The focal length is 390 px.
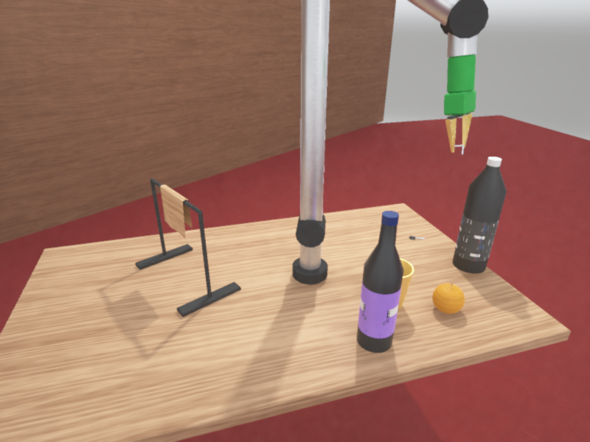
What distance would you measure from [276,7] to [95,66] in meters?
1.85

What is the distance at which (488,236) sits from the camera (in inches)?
40.08

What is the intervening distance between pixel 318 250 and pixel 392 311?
28.7 cm

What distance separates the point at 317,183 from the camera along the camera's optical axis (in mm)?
913

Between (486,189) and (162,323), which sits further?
(486,189)

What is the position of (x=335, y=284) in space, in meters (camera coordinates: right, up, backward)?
(0.106, -0.166, -1.021)

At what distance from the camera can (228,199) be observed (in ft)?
10.80

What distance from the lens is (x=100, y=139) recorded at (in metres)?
2.90

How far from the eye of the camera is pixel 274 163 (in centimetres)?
412.9

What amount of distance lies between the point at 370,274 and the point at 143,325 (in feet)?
1.71

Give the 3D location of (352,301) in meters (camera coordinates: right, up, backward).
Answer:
(0.140, -0.197, -0.959)

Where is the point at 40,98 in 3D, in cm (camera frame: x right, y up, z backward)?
(-164.2, 79.1, -253.2)

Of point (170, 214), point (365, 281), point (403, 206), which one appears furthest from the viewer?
point (403, 206)

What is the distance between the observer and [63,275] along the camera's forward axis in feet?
3.44

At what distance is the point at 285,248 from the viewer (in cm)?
118.0

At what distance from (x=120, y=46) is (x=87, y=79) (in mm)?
338

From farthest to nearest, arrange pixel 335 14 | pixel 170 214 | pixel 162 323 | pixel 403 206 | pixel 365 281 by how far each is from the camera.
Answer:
pixel 335 14 → pixel 403 206 → pixel 170 214 → pixel 162 323 → pixel 365 281

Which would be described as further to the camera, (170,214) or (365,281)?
(170,214)

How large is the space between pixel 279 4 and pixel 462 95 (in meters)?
3.49

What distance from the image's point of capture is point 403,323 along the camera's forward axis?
0.89 metres

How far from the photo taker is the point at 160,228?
1.08 m

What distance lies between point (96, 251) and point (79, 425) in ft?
1.97

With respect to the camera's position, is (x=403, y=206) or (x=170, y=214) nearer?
(x=170, y=214)
